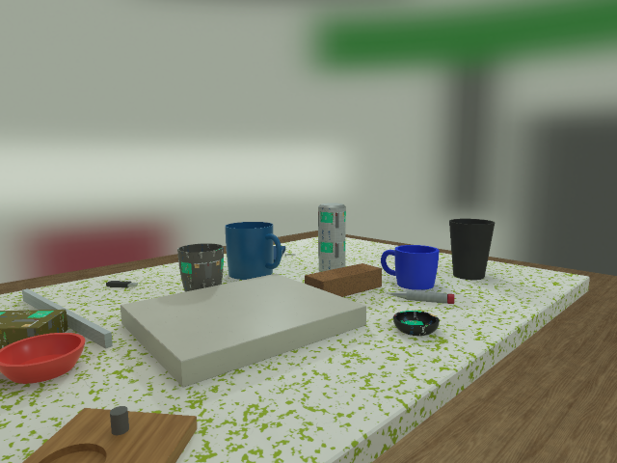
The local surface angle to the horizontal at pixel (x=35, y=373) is 64°.
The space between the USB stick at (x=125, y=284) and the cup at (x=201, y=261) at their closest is 11 centimetres.
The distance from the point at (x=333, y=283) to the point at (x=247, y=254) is 19 centimetres.
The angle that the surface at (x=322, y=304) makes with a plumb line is 90°.
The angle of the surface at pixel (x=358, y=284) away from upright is 0°.
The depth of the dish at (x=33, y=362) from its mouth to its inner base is 2 centimetres.
